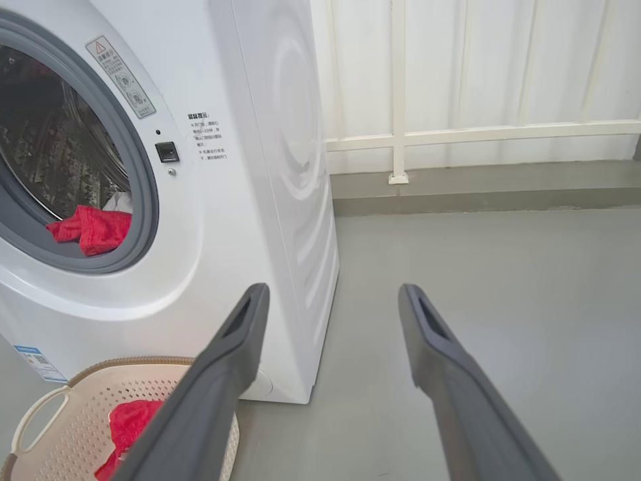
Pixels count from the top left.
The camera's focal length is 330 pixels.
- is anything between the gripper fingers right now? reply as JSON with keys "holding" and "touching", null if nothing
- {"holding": null, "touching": null}
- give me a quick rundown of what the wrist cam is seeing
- A white front-loading washing machine stands on the left with its drum open and some laundry at the opening, and a laundry basket sits on the floor in front of it. The floor is plain grey, with a pale metal railing on a low ledge at the back. Two dark gripper fingers reach in from the bottom of the frame.
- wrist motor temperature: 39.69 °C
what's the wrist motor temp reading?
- The wrist motor temperature reads 39.69 °C.
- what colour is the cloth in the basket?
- red
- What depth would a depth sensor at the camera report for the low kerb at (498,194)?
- 113.5 centimeters
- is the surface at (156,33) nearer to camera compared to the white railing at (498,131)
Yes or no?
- yes
